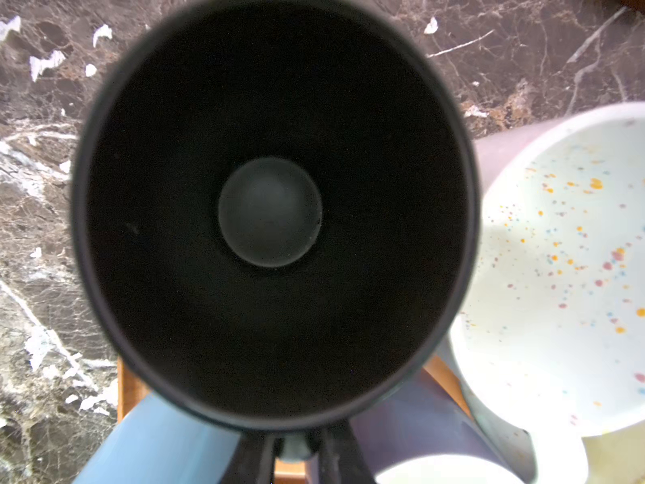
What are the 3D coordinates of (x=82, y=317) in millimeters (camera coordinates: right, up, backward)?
(-150, -44, -154)

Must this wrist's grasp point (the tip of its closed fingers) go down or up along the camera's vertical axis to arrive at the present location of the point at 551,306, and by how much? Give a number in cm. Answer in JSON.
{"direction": "up", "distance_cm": 2.7}

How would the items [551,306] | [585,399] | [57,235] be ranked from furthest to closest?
1. [57,235]
2. [551,306]
3. [585,399]

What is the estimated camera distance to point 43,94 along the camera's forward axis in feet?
0.435

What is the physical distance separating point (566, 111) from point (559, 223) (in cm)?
10.5

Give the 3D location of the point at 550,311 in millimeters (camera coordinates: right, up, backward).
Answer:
(90, -26, -119)

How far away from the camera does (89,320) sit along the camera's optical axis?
0.156 metres

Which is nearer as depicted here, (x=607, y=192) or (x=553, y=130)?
(x=553, y=130)

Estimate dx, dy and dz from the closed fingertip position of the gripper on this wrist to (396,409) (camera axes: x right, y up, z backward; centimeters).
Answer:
(4.1, -1.5, -2.5)

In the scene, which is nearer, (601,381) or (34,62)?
(601,381)

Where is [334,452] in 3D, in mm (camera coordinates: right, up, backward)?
(2, -44, -62)

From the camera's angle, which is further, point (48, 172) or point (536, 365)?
point (48, 172)

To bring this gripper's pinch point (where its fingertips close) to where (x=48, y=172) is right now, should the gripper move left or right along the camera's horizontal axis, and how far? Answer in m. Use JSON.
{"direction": "left", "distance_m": 0.146}

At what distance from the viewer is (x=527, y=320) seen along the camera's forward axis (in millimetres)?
121

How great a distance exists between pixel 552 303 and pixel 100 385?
0.249m

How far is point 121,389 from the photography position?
150 millimetres

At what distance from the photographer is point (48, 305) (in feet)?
0.492

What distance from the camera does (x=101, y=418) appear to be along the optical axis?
166 millimetres

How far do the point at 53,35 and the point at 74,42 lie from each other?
1.1 cm

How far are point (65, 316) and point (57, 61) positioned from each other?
0.137 m

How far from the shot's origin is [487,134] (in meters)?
0.173

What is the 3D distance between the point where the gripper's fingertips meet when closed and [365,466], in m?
0.040

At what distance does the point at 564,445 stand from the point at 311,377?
0.308 feet

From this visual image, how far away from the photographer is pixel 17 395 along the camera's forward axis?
0.155m

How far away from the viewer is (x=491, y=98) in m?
0.170

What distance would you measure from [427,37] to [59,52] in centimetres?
20.2

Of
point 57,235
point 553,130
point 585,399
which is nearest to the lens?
point 553,130
